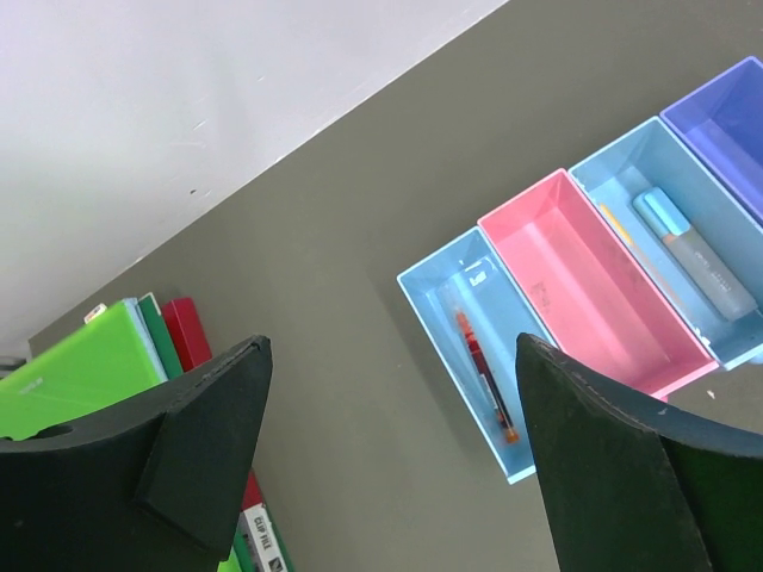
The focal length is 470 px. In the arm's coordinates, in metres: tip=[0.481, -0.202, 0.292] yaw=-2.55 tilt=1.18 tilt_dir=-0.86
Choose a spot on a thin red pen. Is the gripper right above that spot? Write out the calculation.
Thin red pen: pixel (484, 370)
Going straight down, the gripper lands at: (483, 396)
Error right in the image ≈ 0.002 m
Error up in the image ≈ 0.021 m
Image right, in the arm's axes = (cos(yaw), sin(yaw)) = (cos(-2.55), sin(-2.55)) = (-0.830, -0.558)
Image up, in the arm's axes = (-sin(yaw), cos(yaw)) = (0.558, -0.830)
Move = error right · image right + error up · image up = 0.002 · (-0.830, -0.558) + 0.021 · (0.558, -0.830) = (0.010, -0.019) m
New position = tip + move = (0.481, -0.202) + (0.010, -0.019) = (0.491, -0.221) m
Distance to move = √(0.010² + (-0.019)²) = 0.021 m
Lined up (within 0.02 m)? 0.021 ≥ 0.02, so no
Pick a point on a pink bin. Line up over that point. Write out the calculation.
Pink bin: pixel (584, 286)
Going straight down, the gripper lands at: (483, 396)
Error right in the image ≈ 0.087 m
Error up in the image ≈ 0.087 m
Image right, in the arm's axes = (cos(yaw), sin(yaw)) = (cos(-2.55), sin(-2.55)) = (-0.830, -0.558)
Image up, in the arm's axes = (-sin(yaw), cos(yaw)) = (0.558, -0.830)
Move = error right · image right + error up · image up = 0.087 · (-0.830, -0.558) + 0.087 · (0.558, -0.830) = (-0.024, -0.121) m
New position = tip + move = (0.481, -0.202) + (-0.024, -0.121) = (0.457, -0.323) m
Distance to move = √((-0.024)² + (-0.121)²) = 0.123 m
Lined up already (within 0.02 m)? 0.123 ≥ 0.02, so no
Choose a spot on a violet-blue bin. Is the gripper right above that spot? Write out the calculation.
Violet-blue bin: pixel (727, 119)
Going straight down, the gripper lands at: (483, 396)
Error right in the image ≈ 0.208 m
Error up in the image ≈ 0.211 m
Image right, in the arm's axes = (cos(yaw), sin(yaw)) = (cos(-2.55), sin(-2.55)) = (-0.830, -0.558)
Image up, in the arm's axes = (-sin(yaw), cos(yaw)) = (0.558, -0.830)
Move = error right · image right + error up · image up = 0.208 · (-0.830, -0.558) + 0.211 · (0.558, -0.830) = (-0.055, -0.291) m
New position = tip + move = (0.481, -0.202) + (-0.055, -0.291) = (0.426, -0.493) m
Distance to move = √((-0.055)² + (-0.291)²) = 0.296 m
Lined up (within 0.02 m)? 0.296 ≥ 0.02, so no
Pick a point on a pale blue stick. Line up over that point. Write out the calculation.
Pale blue stick: pixel (698, 268)
Going straight down, the gripper lands at: (483, 396)
Error right in the image ≈ 0.169 m
Error up in the image ≈ 0.092 m
Image right, in the arm's axes = (cos(yaw), sin(yaw)) = (cos(-2.55), sin(-2.55)) = (-0.830, -0.558)
Image up, in the arm's axes = (-sin(yaw), cos(yaw)) = (0.558, -0.830)
Move = error right · image right + error up · image up = 0.169 · (-0.830, -0.558) + 0.092 · (0.558, -0.830) = (-0.089, -0.171) m
New position = tip + move = (0.481, -0.202) + (-0.089, -0.171) = (0.392, -0.373) m
Distance to move = √((-0.089)² + (-0.171)²) = 0.193 m
Lined up already (within 0.02 m)? 0.193 ≥ 0.02, so no
